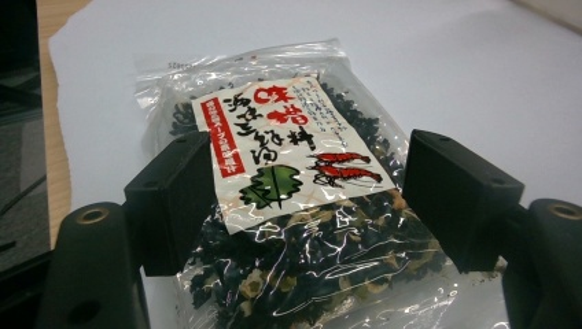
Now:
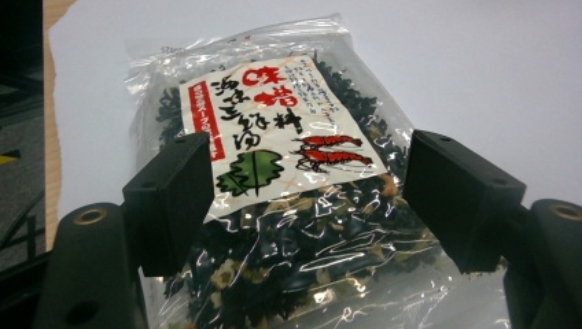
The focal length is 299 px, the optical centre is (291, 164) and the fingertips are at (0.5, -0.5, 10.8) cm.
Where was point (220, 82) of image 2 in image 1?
[232, 99]
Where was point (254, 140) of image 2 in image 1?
[272, 155]
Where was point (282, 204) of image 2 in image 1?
[304, 217]
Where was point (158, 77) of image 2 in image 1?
[169, 92]
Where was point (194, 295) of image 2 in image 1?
[223, 304]
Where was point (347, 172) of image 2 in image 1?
[360, 186]
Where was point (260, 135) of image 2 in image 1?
[276, 150]
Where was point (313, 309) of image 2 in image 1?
[337, 315]
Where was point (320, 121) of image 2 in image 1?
[331, 139]
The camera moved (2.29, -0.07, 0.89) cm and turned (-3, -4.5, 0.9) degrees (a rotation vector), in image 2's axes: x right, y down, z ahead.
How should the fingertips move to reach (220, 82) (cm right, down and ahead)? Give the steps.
In image 1: (232, 99)
Lens distortion: small
Corrected for the turn = (232, 99) rotated by (3, 4.5, -0.9) degrees = (254, 84)
Shift in x = 254 - 220 = 34 px
Pixels from centre = 254 - 291 = -37 px
Depth = (focal length * move right - pixels from centre * move ahead) / shift = (299 * 2.29 - (-37) * 0.89) / 34 = (684.71 - (-32.93)) / 34 = 717.64 / 34 = 21.1 cm
Right of the camera = (x - centre x) * depth / focal length = (220 - 291) * 21.1 / 299 = -5.0 cm
Down from the camera = (y - centre y) * depth / focal length = (82 - 164) * 21.1 / 299 = -5.8 cm
From the fingertips = (right, down, depth) - fingertips = (-5.0, -5.8, 21.1) - (0.5, -0.5, 10.8) = (-5.5, -5.3, 10.3) cm
If I closed now, would that point be between the fingertips? no
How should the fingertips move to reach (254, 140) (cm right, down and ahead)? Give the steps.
In image 1: (272, 155)
Lens distortion: small
Corrected for the turn = (272, 155) rotated by (3, 4.5, -0.9) degrees = (295, 139)
Shift in x = 295 - 254 = 41 px
Pixels from centre = 295 - 291 = 4 px
Depth = (focal length * move right - pixels from centre * move ahead) / shift = (299 * 2.29 - 4 * 0.89) / 41 = (684.71 - 3.56) / 41 = 681.15 / 41 = 16.6 cm
Right of the camera = (x - centre x) * depth / focal length = (254 - 291) * 16.6 / 299 = -2.1 cm
Down from the camera = (y - centre y) * depth / focal length = (140 - 164) * 16.6 / 299 = -1.3 cm
From the fingertips = (right, down, depth) - fingertips = (-2.1, -1.3, 16.6) - (0.5, -0.5, 10.8) = (-2.6, -0.8, 5.8) cm
If I closed now, would that point be between the fingertips? no
